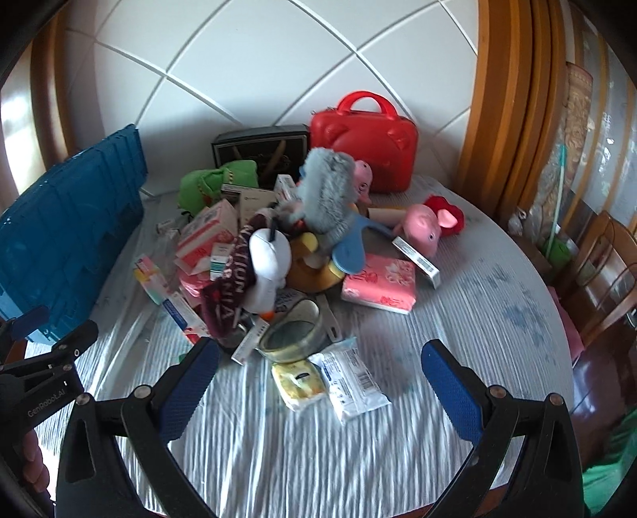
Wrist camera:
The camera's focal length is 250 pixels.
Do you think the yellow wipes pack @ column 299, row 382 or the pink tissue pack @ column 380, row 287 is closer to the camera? yellow wipes pack
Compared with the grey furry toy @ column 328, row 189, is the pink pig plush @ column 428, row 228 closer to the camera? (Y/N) N
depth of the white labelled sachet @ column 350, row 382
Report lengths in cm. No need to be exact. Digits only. 30
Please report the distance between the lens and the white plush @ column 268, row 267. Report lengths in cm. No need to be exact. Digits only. 31
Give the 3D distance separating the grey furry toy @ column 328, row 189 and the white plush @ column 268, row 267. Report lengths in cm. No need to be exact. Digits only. 14
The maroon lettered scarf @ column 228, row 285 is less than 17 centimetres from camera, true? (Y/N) N
